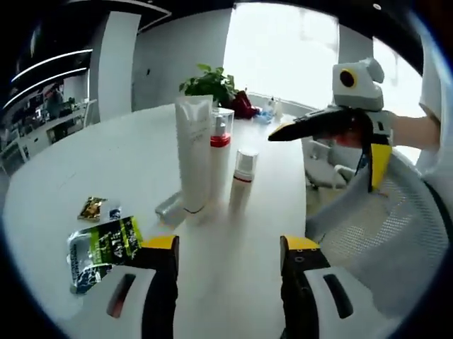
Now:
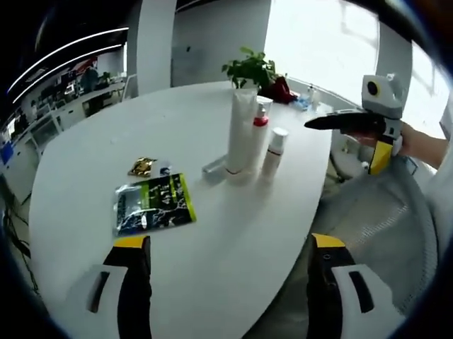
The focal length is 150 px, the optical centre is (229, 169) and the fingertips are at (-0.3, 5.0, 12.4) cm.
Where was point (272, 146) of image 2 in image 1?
[239, 171]
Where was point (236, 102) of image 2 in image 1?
[182, 113]
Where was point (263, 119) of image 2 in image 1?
[224, 136]
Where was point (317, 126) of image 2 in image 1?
[284, 138]
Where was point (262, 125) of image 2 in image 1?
[224, 145]
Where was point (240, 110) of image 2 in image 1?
[189, 126]
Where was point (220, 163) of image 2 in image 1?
[175, 200]
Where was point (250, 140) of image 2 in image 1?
[211, 168]
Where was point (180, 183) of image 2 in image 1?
[132, 229]
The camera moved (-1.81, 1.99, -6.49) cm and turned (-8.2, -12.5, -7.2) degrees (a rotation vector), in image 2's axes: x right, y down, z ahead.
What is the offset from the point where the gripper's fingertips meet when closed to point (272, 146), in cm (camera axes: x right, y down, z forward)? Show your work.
Same point in image 1: (239, 171)
Lens distortion: small
With the camera's turn undone = (239, 171) rotated by (8.2, 12.5, 7.2) degrees = (274, 152)
Disparity in y = 152 − 146 = 6 px, too small to triangulate
Depth by eye ≈ 26.2 cm
Right of the camera ≈ 7.7 cm
Down from the camera ≈ -4.2 cm
From the fingertips = (right, down, depth) − fingertips = (7.7, -4.2, 26.2) − (-0.3, 5.0, 12.4) = (8.0, -9.2, 13.8) cm
Would the fingertips close on that exact spot? no
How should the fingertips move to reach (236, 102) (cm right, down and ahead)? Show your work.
Same point in image 1: (182, 113)
Lens distortion: too large to triangulate
Depth by eye ≈ 19.5 cm
Right of the camera ≈ 1.0 cm
Down from the camera ≈ -9.4 cm
From the fingertips = (right, down, depth) − fingertips = (1.0, -9.4, 19.5) − (-0.3, 5.0, 12.4) = (1.3, -14.4, 7.1) cm
Would the fingertips close on that exact spot? no
